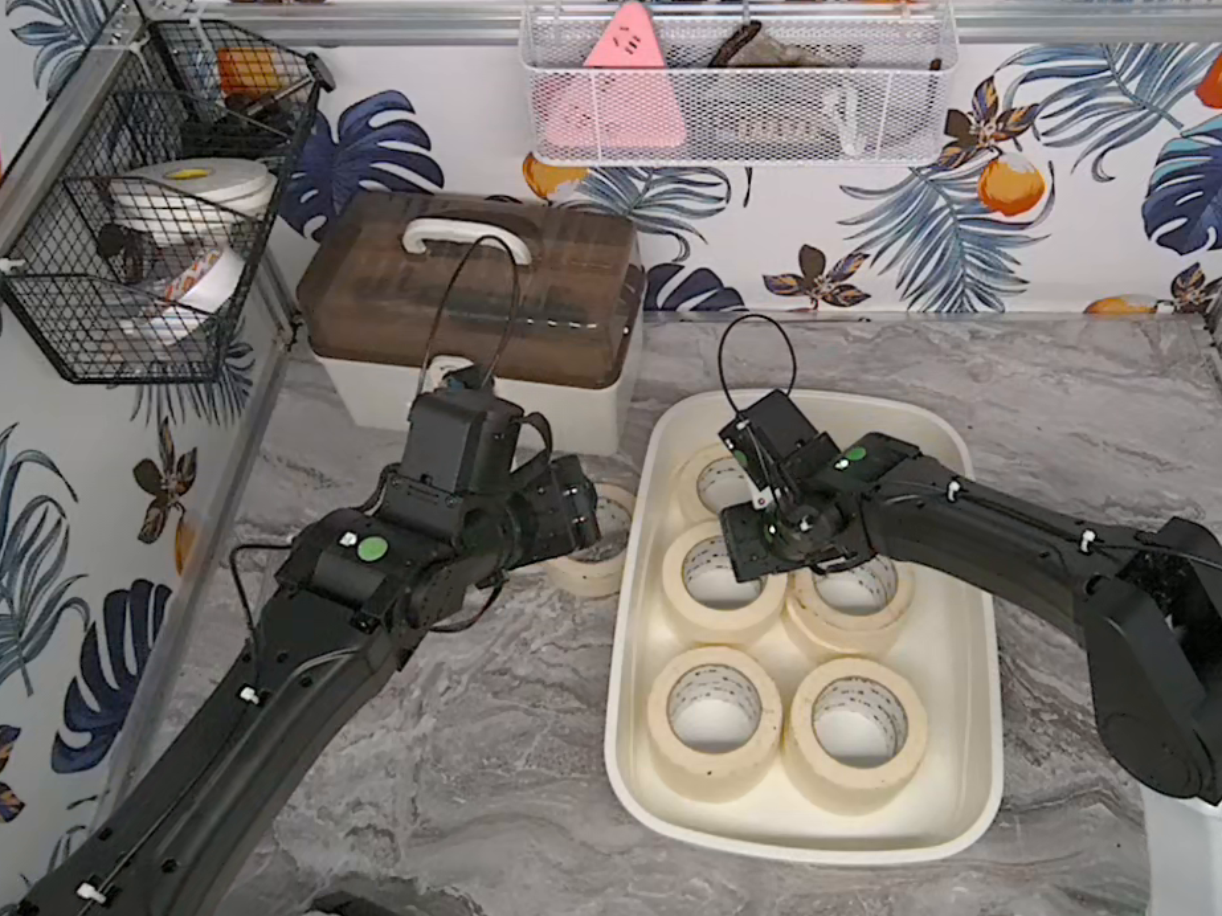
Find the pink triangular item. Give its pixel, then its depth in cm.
(624, 102), 88.6 cm
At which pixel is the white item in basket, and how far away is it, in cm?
(203, 216), 81.9 cm
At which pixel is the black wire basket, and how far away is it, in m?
(133, 248), 0.958 m
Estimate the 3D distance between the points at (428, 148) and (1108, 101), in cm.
72.5
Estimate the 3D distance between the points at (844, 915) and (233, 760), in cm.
54.6
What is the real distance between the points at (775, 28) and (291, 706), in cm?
73.7
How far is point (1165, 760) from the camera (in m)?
0.526
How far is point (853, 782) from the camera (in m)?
0.804
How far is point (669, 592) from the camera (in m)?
0.912
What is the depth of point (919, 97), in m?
0.958
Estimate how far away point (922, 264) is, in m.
1.205
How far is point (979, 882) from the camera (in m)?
0.826
